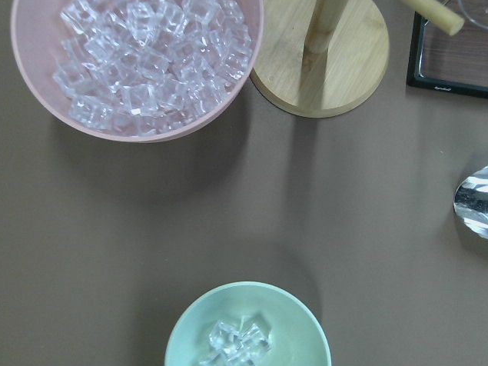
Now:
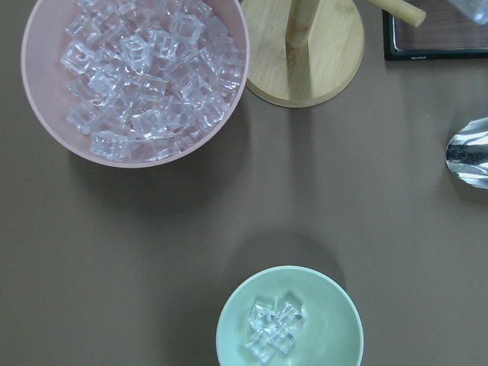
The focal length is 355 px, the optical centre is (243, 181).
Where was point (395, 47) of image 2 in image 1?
[419, 73]
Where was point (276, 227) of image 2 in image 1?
[257, 240]
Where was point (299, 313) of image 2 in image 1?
[265, 339]
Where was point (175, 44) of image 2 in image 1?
[185, 21]
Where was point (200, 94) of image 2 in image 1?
[201, 77]
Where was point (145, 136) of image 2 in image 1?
[132, 111]
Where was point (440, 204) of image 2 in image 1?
[440, 249]
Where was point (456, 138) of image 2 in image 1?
[468, 180]
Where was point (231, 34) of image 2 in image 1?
[247, 22]
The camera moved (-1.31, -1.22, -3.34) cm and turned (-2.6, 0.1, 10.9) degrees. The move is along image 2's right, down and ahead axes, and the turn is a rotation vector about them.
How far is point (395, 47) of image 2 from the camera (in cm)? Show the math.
Same point in image 1: (419, 73)
Lens distortion: small
Without the rotation = (419, 73) rotated by (2.6, -0.1, -10.9) degrees = (396, 23)
Shift in y = 23 - 47 = -24 px
Pixels from centre = 23 - 181 = -158 px
Depth = (focal length × move down - pixels from centre × move ahead) / shift = (355 × (-1.22) - (-158) × (-3.34)) / (-24) = (-433.1 - 527.72) / (-24) = -960.82 / (-24) = 40.0 cm
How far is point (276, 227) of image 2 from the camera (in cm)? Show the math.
Same point in image 1: (257, 240)
Lens distortion: small
Without the rotation = (257, 240) rotated by (2.6, -0.1, -10.9) degrees = (266, 220)
Shift in x = 266 - 276 = -10 px
Pixels from centre = 266 - 243 = 23 px
Depth = (focal length × move right - pixels from centre × move ahead) / shift = (355 × (-1.31) - 23 × (-3.34)) / (-10) = (-465.05 - (-76.82)) / (-10) = -388.23 / (-10) = 38.8 cm
